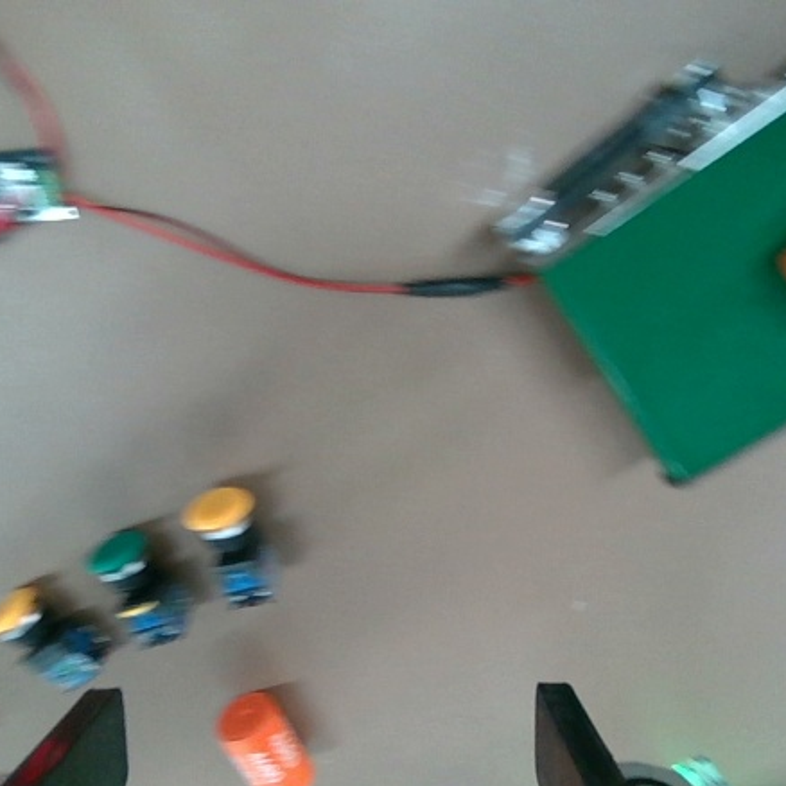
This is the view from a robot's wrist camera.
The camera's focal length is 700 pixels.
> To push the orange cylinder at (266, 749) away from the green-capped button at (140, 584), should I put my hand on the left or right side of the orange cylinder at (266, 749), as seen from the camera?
left
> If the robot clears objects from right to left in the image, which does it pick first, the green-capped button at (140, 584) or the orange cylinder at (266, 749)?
the orange cylinder
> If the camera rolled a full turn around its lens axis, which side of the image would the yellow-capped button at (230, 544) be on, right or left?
left
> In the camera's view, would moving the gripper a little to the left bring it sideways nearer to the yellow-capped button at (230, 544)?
yes
